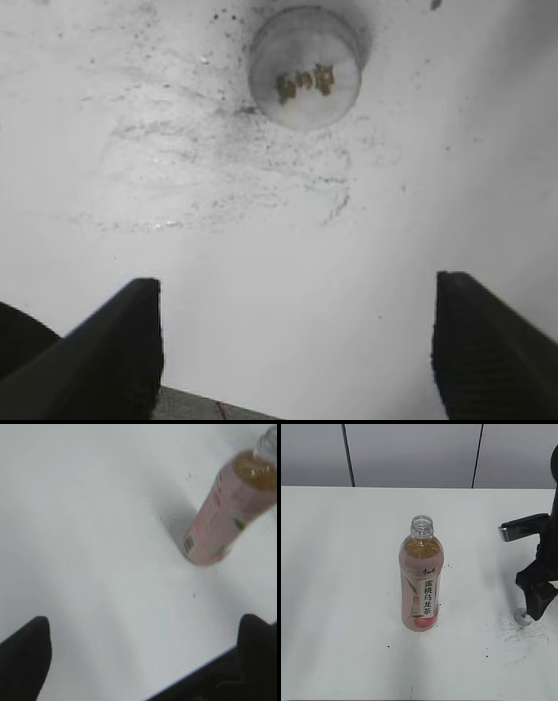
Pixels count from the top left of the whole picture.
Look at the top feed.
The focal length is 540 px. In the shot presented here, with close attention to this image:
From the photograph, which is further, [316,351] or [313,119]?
[316,351]

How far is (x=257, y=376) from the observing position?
0.233m

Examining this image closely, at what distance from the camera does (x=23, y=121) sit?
0.540ft

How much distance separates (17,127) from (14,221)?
39 millimetres

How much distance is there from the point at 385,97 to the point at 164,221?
84mm

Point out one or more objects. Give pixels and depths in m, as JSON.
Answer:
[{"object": "cap", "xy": [304, 66], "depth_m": 0.133}]

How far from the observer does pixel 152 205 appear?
0.590ft

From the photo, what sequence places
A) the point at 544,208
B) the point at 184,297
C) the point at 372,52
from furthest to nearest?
1. the point at 184,297
2. the point at 544,208
3. the point at 372,52

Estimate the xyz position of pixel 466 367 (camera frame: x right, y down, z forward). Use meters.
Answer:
(0.035, 0.029, 0.100)

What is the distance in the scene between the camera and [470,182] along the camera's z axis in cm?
16.2

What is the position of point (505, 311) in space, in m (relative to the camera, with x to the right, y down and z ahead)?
(0.041, 0.018, 0.097)

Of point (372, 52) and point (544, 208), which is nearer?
point (372, 52)

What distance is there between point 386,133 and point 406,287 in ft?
0.209

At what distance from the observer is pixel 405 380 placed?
0.742ft

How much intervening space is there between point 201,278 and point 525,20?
0.132 metres

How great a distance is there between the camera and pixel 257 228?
182 mm

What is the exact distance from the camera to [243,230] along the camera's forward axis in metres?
0.184

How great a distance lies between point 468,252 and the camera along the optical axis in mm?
180
